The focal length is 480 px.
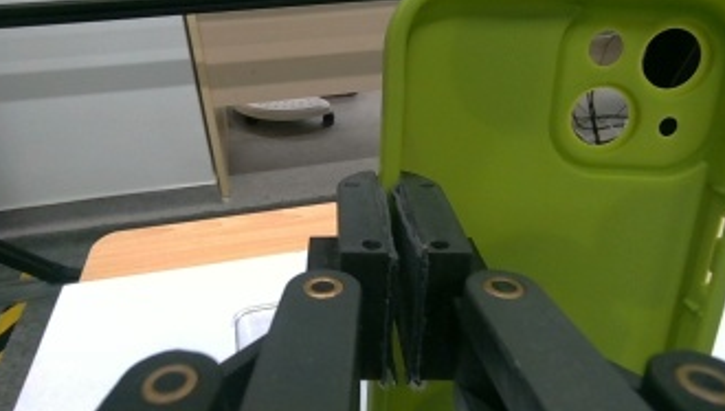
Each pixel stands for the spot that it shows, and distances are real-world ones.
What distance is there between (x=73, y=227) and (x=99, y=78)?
1.658 feet

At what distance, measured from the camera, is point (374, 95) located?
223.5cm

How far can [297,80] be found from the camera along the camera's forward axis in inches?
56.82

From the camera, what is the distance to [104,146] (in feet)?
4.493

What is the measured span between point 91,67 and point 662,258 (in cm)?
143.1

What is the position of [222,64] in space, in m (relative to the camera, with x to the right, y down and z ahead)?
(-0.410, -0.412, 1.358)

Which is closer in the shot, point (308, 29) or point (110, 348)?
point (110, 348)

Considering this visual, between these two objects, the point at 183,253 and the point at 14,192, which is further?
the point at 14,192

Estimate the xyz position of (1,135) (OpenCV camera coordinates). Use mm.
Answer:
(-1022, -198, 1277)

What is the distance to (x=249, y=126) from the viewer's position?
1996 millimetres

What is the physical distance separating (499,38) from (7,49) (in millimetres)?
1466

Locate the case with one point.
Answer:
[576, 194]

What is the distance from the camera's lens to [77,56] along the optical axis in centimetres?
120.5

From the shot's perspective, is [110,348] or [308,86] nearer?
[110,348]

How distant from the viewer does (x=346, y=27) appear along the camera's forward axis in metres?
1.374

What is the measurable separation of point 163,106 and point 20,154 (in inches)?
17.39

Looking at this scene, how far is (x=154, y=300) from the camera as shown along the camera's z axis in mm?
388

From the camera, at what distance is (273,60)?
1385 millimetres
